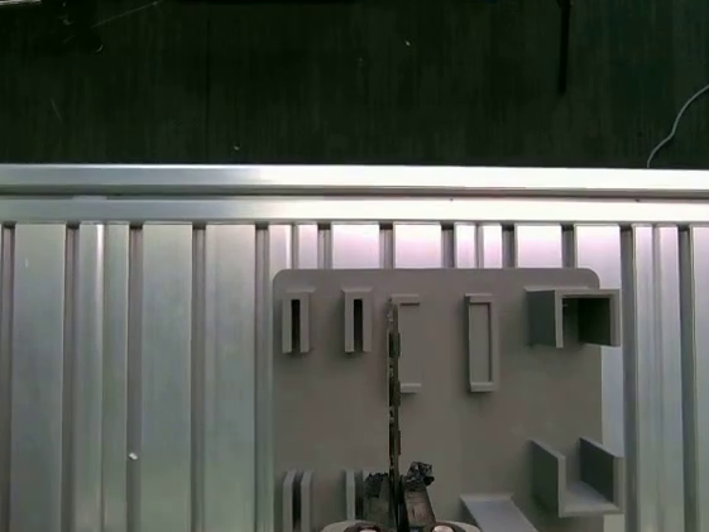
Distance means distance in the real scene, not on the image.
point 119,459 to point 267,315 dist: 128 millimeters
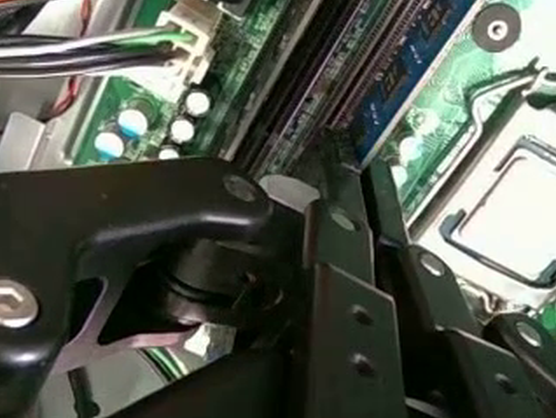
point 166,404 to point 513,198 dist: 139 millimeters
